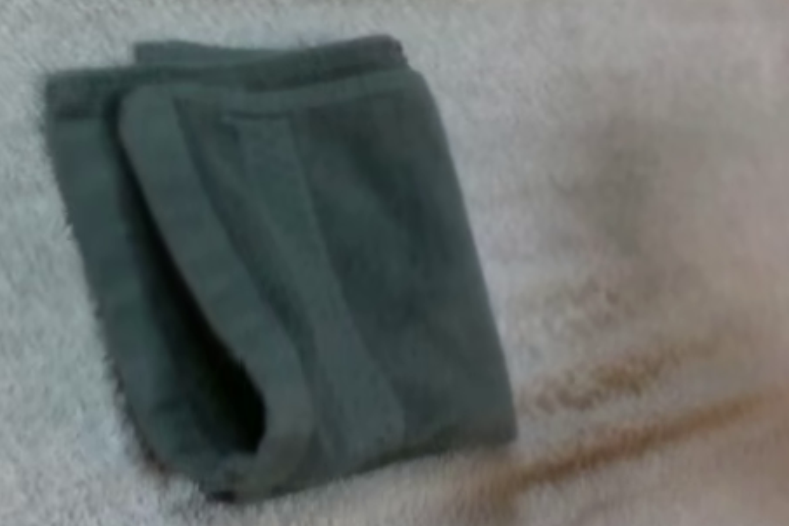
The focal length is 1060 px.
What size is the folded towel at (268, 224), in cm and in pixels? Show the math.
Real span ≈ 15.4 cm
Edges: (221, 47), (335, 478)
Apparent span = √((335 − 221)² + (478 − 47)²) = 446 px
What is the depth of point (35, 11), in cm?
32.9
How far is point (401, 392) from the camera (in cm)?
35.3
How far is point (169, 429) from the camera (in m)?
0.324
